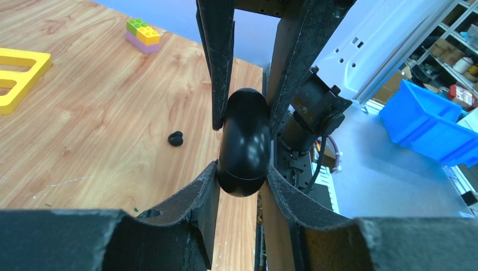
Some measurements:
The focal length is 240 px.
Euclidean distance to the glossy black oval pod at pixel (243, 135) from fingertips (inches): 1.6
